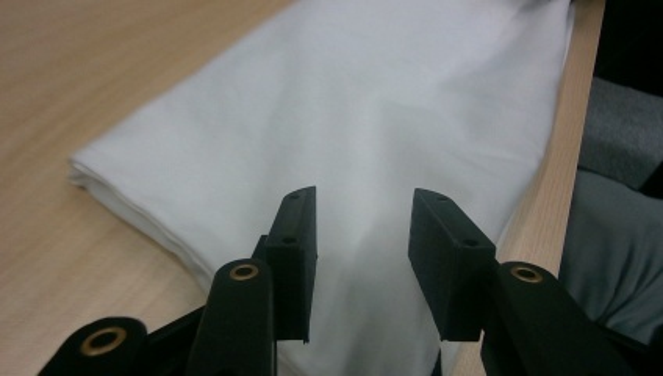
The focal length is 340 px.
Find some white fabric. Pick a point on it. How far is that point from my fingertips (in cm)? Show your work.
Where the fingertips would meet: pixel (360, 211), depth ≈ 11.4 cm
White fabric: pixel (376, 97), depth ≈ 19.7 cm
Ahead = object depth - fingertip depth = 19.7 - 11.4 = 8.3 cm
Right of the fingertips ≈ 1.6 cm
Down from the fingertips ≈ -6.0 cm
Total distance = √(ahead² + right² + down²) = √(8.3² + 1.6² + (-6.0)²) = 10.4 cm
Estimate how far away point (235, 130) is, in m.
0.176
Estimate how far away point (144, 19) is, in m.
0.239
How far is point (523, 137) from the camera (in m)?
0.189
